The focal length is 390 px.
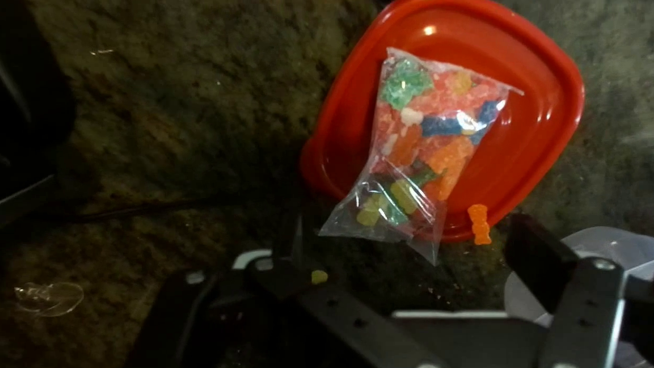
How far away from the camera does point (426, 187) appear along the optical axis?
25.1 cm

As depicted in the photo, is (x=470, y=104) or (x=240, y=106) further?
(x=240, y=106)

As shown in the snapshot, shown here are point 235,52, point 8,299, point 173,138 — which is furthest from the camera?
point 8,299

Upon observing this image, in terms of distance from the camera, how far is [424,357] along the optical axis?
72 millimetres

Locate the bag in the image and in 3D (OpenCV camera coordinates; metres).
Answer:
(432, 138), at (0.064, -0.028, 0.233)

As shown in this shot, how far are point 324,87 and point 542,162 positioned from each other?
0.515 ft

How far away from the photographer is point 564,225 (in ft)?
0.98

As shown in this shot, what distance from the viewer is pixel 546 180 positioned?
0.28 m

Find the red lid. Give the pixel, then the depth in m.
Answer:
(532, 133), 0.258 m

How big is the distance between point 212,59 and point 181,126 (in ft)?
0.18

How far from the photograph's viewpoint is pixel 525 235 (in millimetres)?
145

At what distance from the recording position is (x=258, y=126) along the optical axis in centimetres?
27.2

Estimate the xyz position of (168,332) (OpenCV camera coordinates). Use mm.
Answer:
(-36, 34, 87)

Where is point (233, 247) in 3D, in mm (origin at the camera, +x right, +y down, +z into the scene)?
(-78, 53, 320)

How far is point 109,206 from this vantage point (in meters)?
0.30

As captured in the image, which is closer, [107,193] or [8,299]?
[107,193]

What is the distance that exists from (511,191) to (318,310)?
0.23 meters

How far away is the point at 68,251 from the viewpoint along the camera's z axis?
32.7 centimetres

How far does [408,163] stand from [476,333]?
16.0 cm
